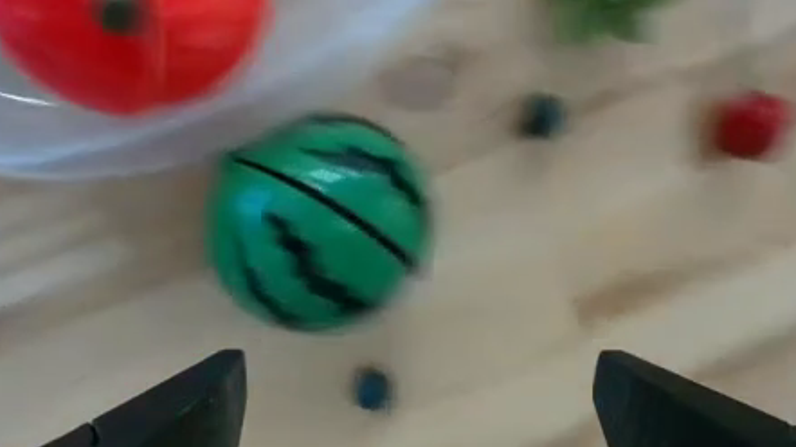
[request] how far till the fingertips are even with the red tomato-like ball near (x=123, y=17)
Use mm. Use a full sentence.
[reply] Only counting the approach direction, the red tomato-like ball near (x=123, y=17) is forward of the fingertip plane by 45 millimetres.
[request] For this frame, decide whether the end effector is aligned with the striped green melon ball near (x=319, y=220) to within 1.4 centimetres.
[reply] No
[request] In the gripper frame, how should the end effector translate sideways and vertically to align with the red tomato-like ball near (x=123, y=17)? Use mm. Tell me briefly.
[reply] You'd move 68 millimetres to the left and 66 millimetres up.
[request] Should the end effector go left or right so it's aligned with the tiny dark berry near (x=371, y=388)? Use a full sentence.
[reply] Horizontally, the tiny dark berry near (x=371, y=388) is offset from the gripper to the left.
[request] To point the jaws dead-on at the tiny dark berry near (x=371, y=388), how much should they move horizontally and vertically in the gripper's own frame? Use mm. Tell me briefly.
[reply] Move 14 millimetres to the left and 57 millimetres down.
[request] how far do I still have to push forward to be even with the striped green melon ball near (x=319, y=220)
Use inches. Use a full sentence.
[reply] In the gripper's forward direction, the gap from the tips to the striped green melon ball near (x=319, y=220) measures 2.2 inches.
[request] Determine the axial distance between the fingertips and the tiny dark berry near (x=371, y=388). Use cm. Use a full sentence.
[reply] For the fingertips to be even with the tiny dark berry near (x=371, y=388), the arm must advance 9.4 centimetres.
